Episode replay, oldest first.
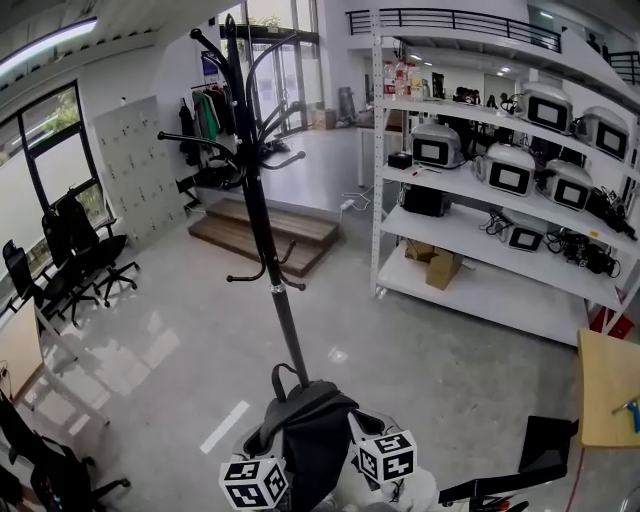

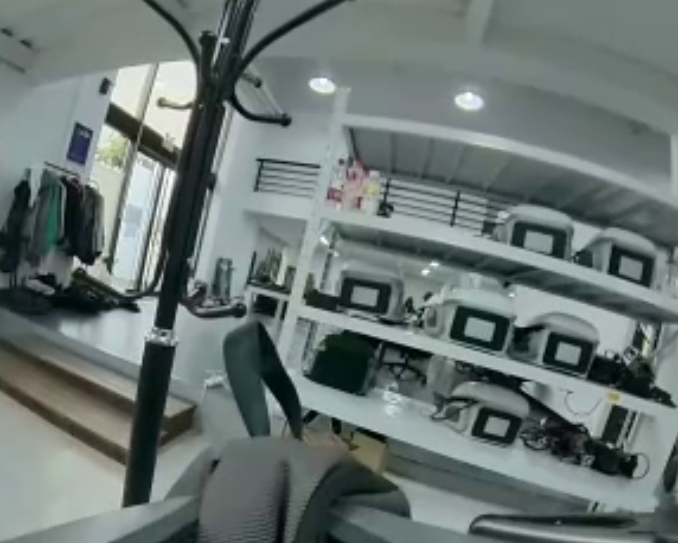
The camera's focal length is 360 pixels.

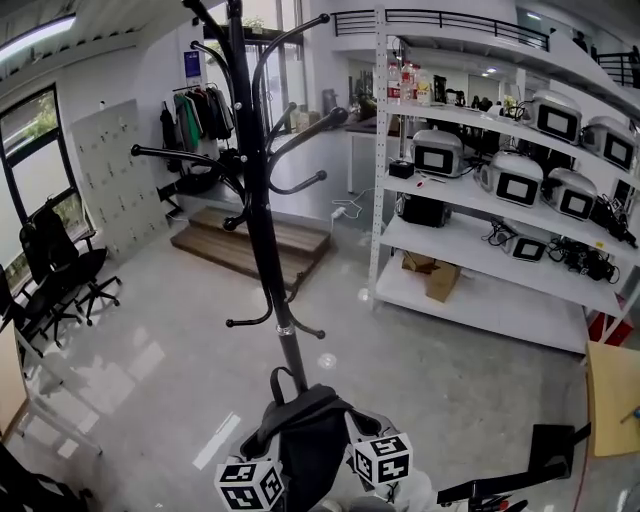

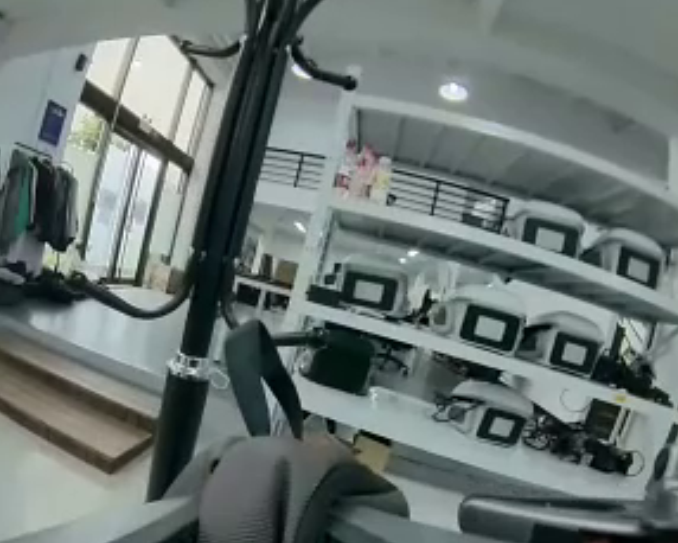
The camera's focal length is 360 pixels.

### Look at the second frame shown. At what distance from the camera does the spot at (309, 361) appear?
about 1.65 metres

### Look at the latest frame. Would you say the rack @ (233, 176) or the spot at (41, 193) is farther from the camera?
the spot at (41, 193)

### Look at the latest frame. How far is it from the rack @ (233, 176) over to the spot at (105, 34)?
about 2.80 metres

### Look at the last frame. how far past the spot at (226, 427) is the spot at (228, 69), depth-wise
about 3.46 metres

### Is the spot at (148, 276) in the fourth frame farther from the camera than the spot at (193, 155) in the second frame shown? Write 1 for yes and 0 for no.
1

